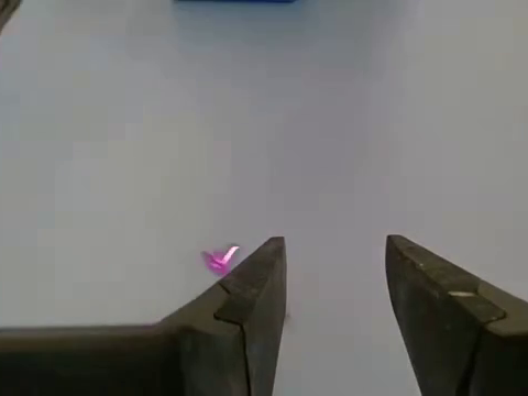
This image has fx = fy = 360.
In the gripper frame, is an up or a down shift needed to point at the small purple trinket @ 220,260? Down.
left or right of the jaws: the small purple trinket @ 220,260 Left.
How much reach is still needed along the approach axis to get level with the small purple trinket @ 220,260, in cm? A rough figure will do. About 11 cm.
